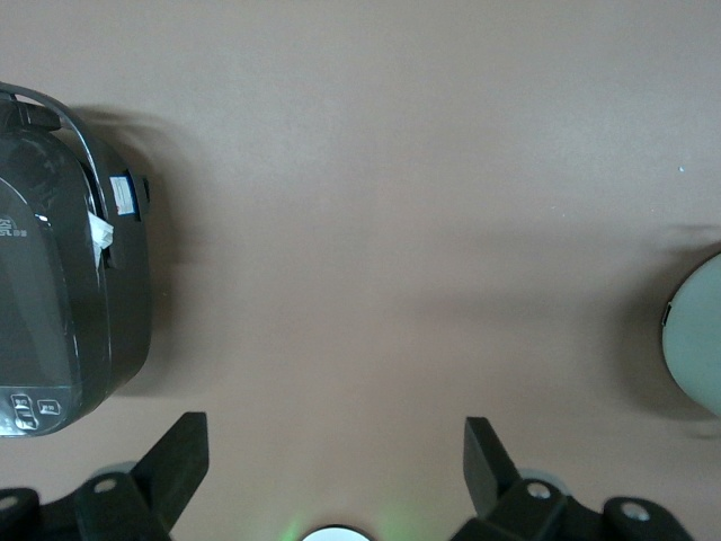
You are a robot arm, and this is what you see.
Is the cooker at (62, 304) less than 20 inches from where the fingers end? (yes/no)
Yes
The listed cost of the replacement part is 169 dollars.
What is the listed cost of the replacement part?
The listed cost of the replacement part is 169 dollars.
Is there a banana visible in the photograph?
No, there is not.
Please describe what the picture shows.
The picture shows a plain, light-coloured surface with a dark, handled appliance at the left, a pale green rounded object at the right, and two black gripper fingers and part of a white rounded object along the bottom edge.
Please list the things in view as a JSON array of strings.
["dark appliance with a handle and buttons", "pale green rounded object", "white rounded object", "black gripper fingers"]
